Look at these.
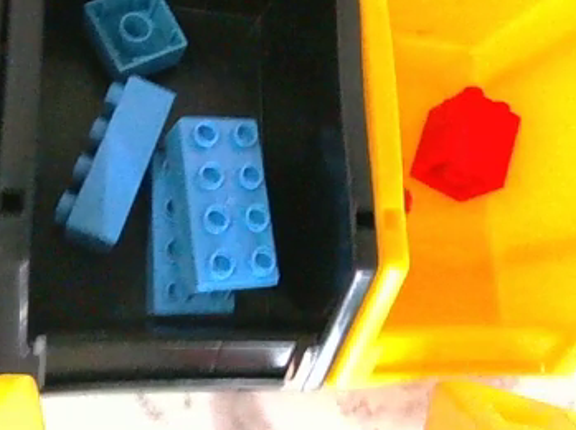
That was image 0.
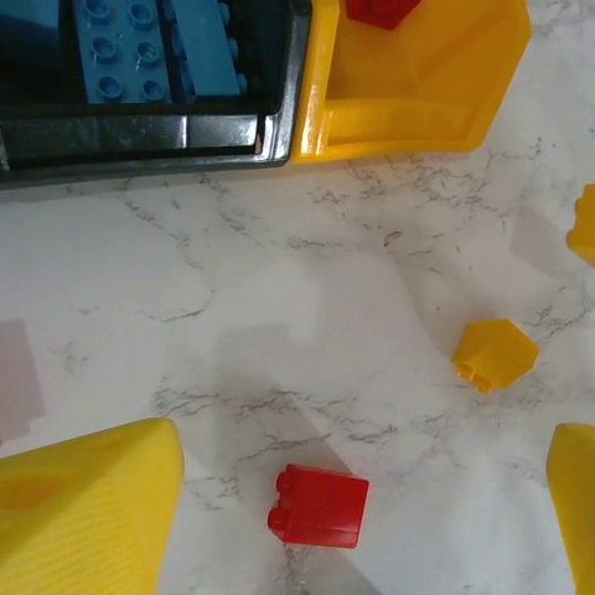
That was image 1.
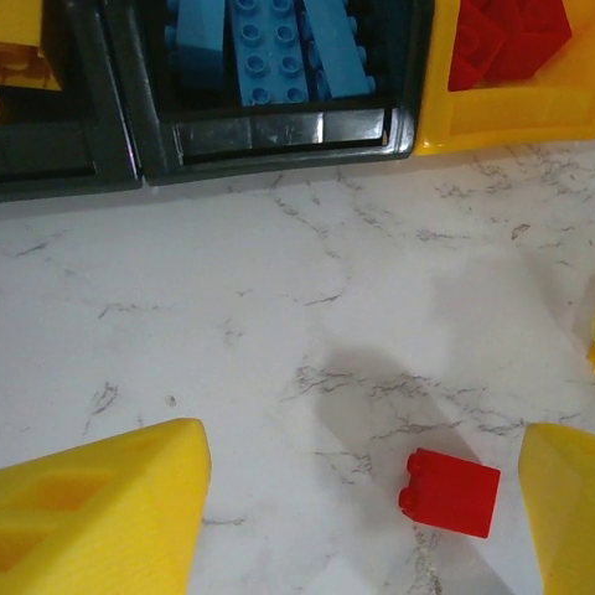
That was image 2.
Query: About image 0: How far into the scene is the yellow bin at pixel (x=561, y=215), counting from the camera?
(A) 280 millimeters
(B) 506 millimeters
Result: A
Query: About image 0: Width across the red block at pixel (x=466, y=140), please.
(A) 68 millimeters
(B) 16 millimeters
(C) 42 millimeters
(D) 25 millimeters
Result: C
